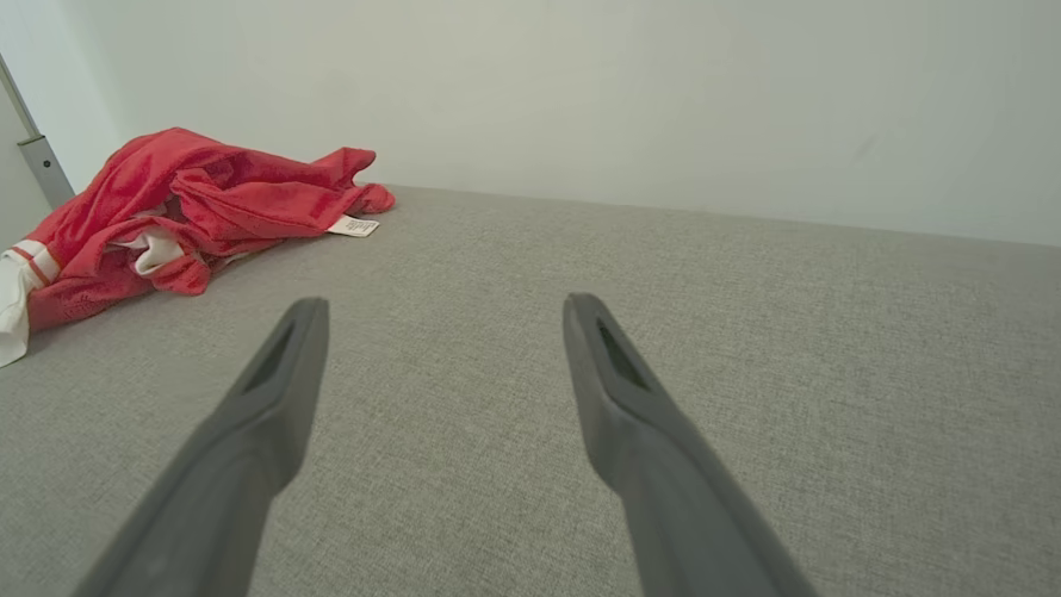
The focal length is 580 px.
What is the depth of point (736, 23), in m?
0.461
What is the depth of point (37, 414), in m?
0.320
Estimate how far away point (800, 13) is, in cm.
43.4
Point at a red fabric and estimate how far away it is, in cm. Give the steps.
Pixel: (244, 197)
Edges: (43, 244), (359, 170)
Size in the image = √((359 - 43)² + (244 - 170)²) = 325 px
Real size ≈ 23.5 cm
Depth = focal length × real size / size in the image = 580 × 23.5 / 325 = 41.9 cm
